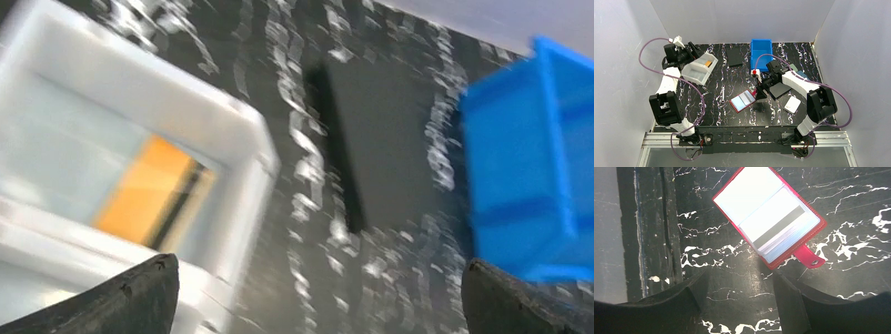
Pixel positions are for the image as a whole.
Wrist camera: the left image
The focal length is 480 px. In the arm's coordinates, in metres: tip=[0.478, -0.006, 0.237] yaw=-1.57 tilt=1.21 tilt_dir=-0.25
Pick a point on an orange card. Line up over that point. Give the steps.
Orange card: at (147, 191)
Going straight down, the gripper lands at: (141, 304)
Offset right in the image ≈ -0.005 m
Offset up in the image ≈ 0.078 m
Image right, in the arm's axes = (cos(yaw), sin(yaw)) = (cos(-1.57), sin(-1.57)) = (0.001, -1.000)
Image up, in the arm's axes = (-sin(yaw), cos(yaw)) = (1.000, 0.001)
Move = offset right × image right + offset up × image up = -0.005 × (0.001, -1.000) + 0.078 × (1.000, 0.001) = (0.078, 0.005) m
Goal = tip + move = (0.478, -0.006) + (0.078, 0.005) = (0.556, -0.001) m
Length of the move = √(0.078² + 0.005²) = 0.078 m
Lined up before the move (within 0.02 m)? 0.078 ≥ 0.02, so no
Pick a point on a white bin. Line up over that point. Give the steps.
White bin: at (141, 104)
Going straight down, the gripper lands at: (141, 304)
Offset right in the image ≈ -0.021 m
Offset up in the image ≈ 0.129 m
Image right, in the arm's axes = (cos(yaw), sin(yaw)) = (cos(-1.57), sin(-1.57)) = (0.001, -1.000)
Image up, in the arm's axes = (-sin(yaw), cos(yaw)) = (1.000, 0.001)
Move = offset right × image right + offset up × image up = -0.021 × (0.001, -1.000) + 0.129 × (1.000, 0.001) = (0.129, 0.021) m
Goal = tip + move = (0.478, -0.006) + (0.129, 0.021) = (0.607, 0.015) m
Length of the move = √(0.129² + 0.021²) = 0.131 m
Lined up before the move (within 0.02 m)? 0.131 ≥ 0.02, so no
